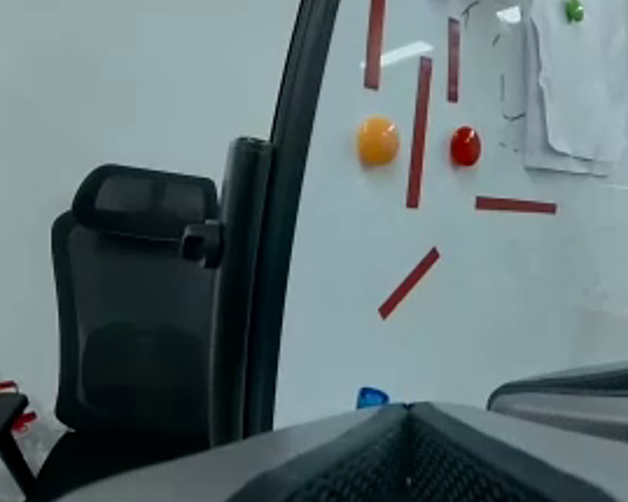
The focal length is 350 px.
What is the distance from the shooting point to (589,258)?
0.356 meters

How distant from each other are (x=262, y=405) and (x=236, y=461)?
0.147m

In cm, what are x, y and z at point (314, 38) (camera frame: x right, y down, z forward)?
(-0.4, -12.0, 18.2)

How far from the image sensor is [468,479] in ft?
0.239

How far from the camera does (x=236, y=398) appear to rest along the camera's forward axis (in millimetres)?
200

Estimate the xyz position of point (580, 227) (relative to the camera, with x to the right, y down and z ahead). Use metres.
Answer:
(0.307, -0.025, 0.334)

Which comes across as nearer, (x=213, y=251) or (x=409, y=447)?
(x=409, y=447)

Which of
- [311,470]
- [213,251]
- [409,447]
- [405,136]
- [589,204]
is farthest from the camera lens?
[589,204]

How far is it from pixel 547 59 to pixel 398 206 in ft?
0.715

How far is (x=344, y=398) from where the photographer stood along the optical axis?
241mm

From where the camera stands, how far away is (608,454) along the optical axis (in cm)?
5.4

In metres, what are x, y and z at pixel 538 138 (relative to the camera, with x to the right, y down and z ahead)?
(0.199, -0.103, 0.265)

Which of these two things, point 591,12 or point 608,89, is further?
point 608,89

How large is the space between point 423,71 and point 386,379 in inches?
8.86

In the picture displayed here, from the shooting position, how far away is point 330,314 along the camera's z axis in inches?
8.83

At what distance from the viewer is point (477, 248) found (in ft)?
0.873

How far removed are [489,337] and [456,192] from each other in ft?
0.479

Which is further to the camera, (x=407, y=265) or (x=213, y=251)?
(x=407, y=265)

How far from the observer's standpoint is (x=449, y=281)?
0.853 ft

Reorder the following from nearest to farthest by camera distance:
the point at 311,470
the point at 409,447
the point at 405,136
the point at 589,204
the point at 311,470
the point at 409,447
the point at 405,136
the point at 589,204

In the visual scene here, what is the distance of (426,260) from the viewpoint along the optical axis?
0.809 ft

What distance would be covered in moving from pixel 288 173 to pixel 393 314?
0.403ft

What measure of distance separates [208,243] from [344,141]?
9.6cm
